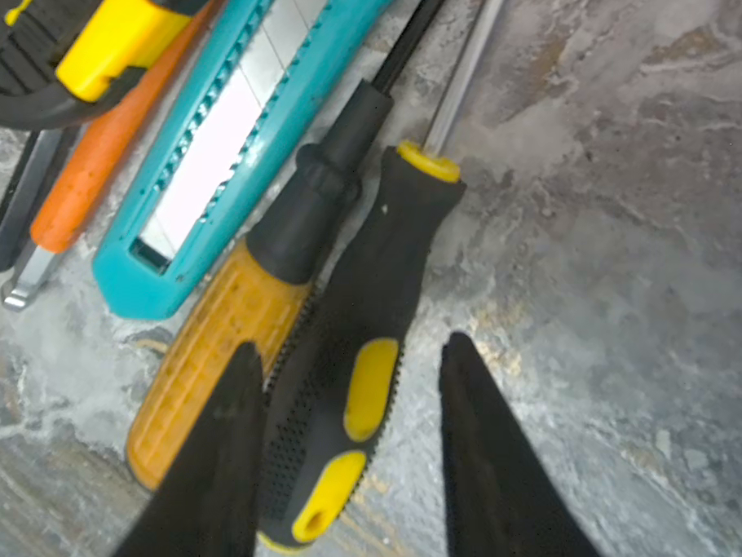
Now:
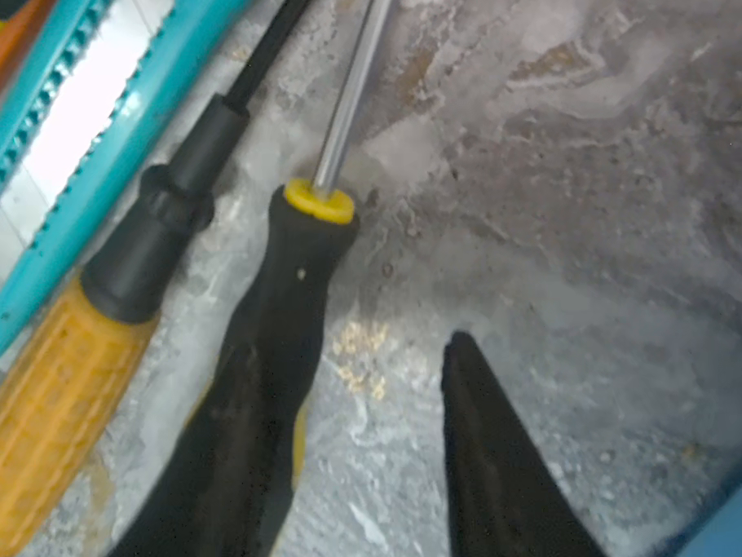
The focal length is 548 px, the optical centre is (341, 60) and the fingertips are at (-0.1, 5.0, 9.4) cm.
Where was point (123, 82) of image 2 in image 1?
[283, 70]
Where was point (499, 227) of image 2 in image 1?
[635, 209]
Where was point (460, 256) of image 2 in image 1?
[595, 236]
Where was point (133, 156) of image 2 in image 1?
[290, 136]
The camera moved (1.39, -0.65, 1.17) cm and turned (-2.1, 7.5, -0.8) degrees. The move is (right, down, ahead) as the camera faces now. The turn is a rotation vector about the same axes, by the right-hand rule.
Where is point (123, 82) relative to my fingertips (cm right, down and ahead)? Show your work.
In image 1: (283, 70)
Lens distortion: small
With the camera's turn undone = (283, 70) rotated by (2.1, -7.5, 0.8) degrees = (209, 49)
Parallax in x = 209 - 123 = 86 px
Pixels from centre = 209 - 341 = -132 px
Depth = (focal length × move right - pixels from centre × move ahead) / parallax = (548 × 1.39 - (-132) × 1.17) / 86 = (761.72 - (-154.44)) / 86 = 916.16 / 86 = 10.7 cm
Right of the camera = (x - centre x) × depth / focal length = (123 - 341) × 10.7 / 548 = -4.3 cm
Down from the camera = (y - centre y) × depth / focal length = (82 - 60) × 10.7 / 548 = 0.4 cm
Offset = (right, down, depth) - fingertips = (-4.3, 0.4, 10.7) - (-0.1, 5.0, 9.4) = (-4.2, -4.6, 1.3) cm
Between the fingers? no
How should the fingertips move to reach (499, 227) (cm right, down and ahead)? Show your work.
In image 1: (635, 209)
Lens distortion: small
With the camera's turn undone = (635, 209) rotated by (2.1, -7.5, 0.8) degrees = (544, 183)
Parallax in x = 544 - 499 = 45 px
Pixels from centre = 544 - 341 = 203 px
Depth = (focal length × move right - pixels from centre × move ahead) / parallax = (548 × 1.39 - 203 × 1.17) / 45 = (761.72 - 237.51) / 45 = 524.21 / 45 = 11.6 cm
Right of the camera ≈ 3.4 cm
Down from the camera ≈ 3.3 cm
Offset = (right, down, depth) - fingertips = (3.4, 3.3, 11.6) - (-0.1, 5.0, 9.4) = (3.5, -1.7, 2.2) cm
Between the fingers? no
